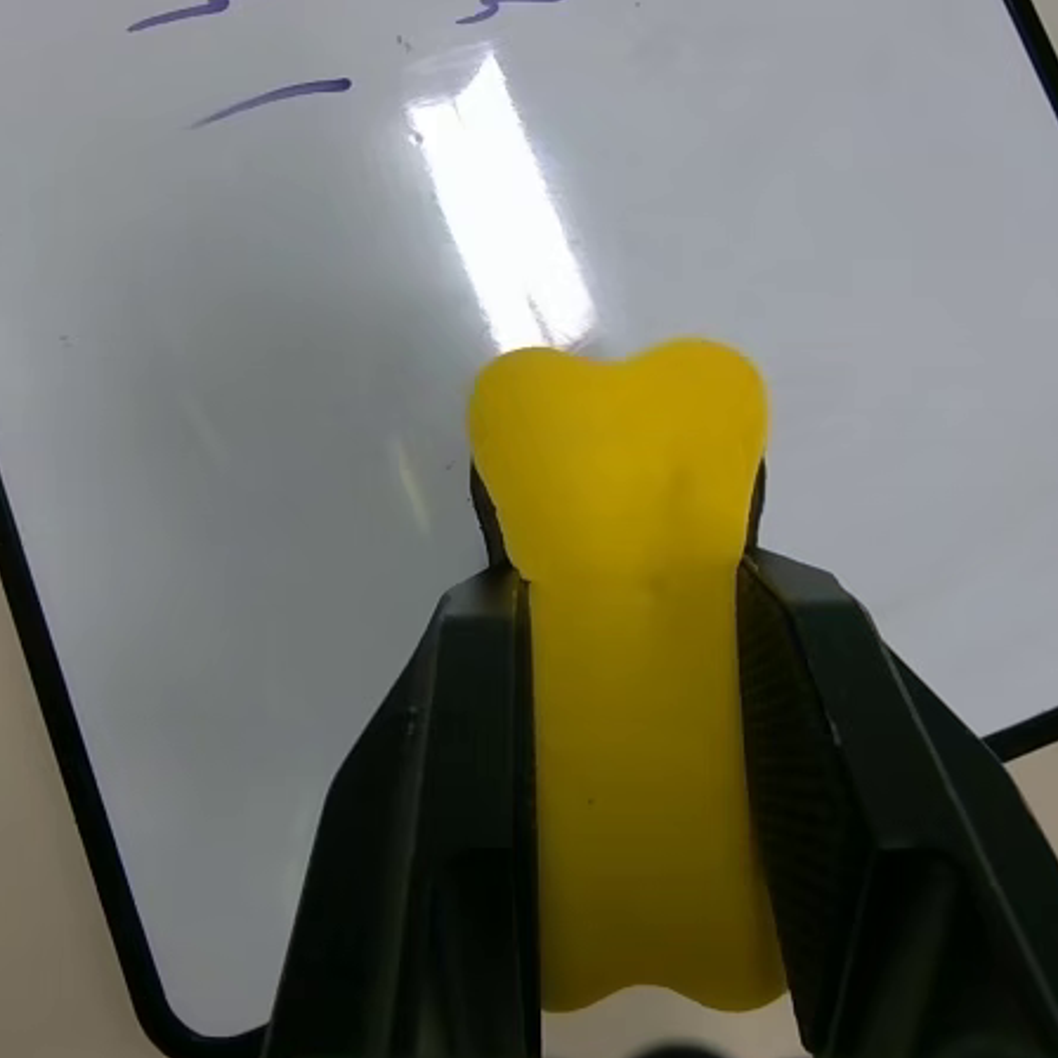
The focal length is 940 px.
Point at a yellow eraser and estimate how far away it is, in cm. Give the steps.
Location: (622, 532)
Edges: (617, 361), (635, 984)
Size in pixels = √((635 − 617)² + (984 − 361)²) = 623 px
Actual size ≈ 5.9 cm
Distance = focal length × actual size ÷ size in pixels = 940 × 5.9 ÷ 623 = 8.9 cm
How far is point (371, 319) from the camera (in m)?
0.180
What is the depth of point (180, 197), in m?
0.179
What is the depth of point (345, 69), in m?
0.183
